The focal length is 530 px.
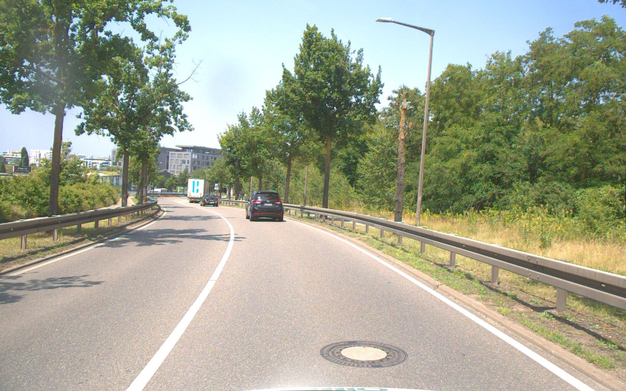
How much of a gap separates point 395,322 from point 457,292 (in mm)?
2098

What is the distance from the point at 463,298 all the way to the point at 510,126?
28.7 meters

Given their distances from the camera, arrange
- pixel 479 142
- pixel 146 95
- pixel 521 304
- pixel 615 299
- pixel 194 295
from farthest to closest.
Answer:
pixel 479 142, pixel 146 95, pixel 194 295, pixel 521 304, pixel 615 299

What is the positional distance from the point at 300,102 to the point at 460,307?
21215 mm

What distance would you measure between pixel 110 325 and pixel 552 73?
93.3ft

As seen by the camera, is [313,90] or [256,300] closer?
[256,300]

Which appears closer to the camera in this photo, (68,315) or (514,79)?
(68,315)

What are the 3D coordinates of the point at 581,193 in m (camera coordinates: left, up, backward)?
(-13.54, -0.06, -27.06)

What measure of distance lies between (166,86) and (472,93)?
867 inches

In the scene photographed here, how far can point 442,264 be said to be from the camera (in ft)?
36.0

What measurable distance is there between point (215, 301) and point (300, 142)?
3449 centimetres

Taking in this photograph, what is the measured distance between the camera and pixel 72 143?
42978mm

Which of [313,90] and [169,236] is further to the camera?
[313,90]

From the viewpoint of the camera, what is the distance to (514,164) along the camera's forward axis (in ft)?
106

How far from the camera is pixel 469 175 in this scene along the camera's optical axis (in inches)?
1345

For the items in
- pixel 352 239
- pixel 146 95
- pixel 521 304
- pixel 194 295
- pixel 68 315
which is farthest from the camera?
pixel 146 95

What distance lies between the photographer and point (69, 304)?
23.9 feet

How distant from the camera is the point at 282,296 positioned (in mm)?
8026

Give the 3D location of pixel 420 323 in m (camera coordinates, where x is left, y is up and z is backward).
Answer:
(-1.22, -1.49, -6.29)

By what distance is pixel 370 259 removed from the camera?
12236 millimetres

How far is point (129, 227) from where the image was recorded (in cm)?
2053

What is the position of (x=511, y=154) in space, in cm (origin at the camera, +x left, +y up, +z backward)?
(-1183, 221, -3226)

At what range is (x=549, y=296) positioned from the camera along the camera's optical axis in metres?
7.79
